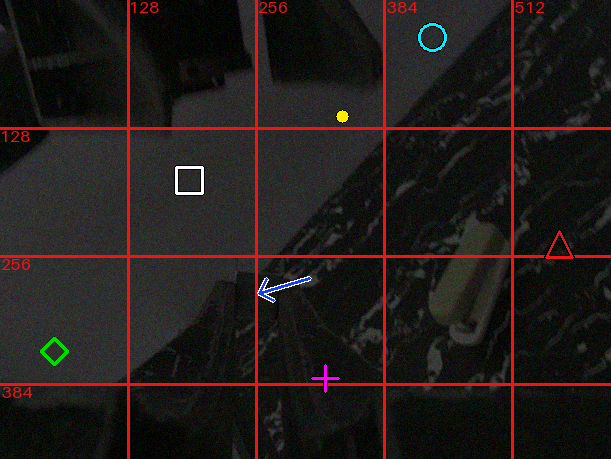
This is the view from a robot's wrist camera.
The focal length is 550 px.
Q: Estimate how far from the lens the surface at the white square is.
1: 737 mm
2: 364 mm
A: 1
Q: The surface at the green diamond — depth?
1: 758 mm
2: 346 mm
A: 1
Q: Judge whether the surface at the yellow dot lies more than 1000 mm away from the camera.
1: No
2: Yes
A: 1
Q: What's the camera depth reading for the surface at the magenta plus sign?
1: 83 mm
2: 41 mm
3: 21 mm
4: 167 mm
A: 1
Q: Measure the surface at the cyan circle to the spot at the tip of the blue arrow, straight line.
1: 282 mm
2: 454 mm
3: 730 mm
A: 3
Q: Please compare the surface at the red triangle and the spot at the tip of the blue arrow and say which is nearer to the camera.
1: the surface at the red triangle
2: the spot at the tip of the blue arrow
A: 2
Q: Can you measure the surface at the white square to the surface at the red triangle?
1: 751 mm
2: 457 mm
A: 2
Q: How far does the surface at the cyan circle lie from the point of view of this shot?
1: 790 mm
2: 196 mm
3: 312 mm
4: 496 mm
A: 1
